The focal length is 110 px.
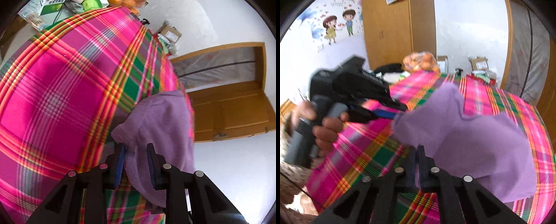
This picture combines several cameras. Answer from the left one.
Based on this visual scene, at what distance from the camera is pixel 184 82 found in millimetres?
1736

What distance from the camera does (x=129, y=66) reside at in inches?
8.10

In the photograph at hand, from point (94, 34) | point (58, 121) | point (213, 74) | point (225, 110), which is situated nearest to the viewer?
point (58, 121)

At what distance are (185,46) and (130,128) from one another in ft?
4.430

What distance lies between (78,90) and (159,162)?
127mm

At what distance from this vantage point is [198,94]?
1.655 metres

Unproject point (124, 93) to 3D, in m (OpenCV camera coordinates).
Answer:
(-0.023, -0.044, 0.185)

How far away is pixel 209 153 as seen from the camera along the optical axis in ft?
3.823

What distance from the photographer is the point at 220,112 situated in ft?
3.831

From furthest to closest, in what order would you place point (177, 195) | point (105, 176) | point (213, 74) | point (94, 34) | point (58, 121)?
point (213, 74) > point (94, 34) > point (58, 121) > point (105, 176) > point (177, 195)

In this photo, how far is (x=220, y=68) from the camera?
3.931 feet

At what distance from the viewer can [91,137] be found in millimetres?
129

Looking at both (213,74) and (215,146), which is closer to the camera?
(215,146)

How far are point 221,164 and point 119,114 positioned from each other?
150.3 centimetres

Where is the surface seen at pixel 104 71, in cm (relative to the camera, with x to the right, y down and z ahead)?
(-5.3, -7.7, 15.6)

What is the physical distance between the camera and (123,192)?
152 millimetres

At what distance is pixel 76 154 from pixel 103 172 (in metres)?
0.061

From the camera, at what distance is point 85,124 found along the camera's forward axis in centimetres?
12.6

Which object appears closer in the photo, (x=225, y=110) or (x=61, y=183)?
(x=61, y=183)

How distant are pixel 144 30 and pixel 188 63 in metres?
1.426

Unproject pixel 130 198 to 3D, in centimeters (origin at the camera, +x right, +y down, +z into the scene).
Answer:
(-1.3, 14.9, 15.9)

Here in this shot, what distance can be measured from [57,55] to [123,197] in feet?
0.808

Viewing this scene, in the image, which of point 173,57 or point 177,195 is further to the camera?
point 173,57
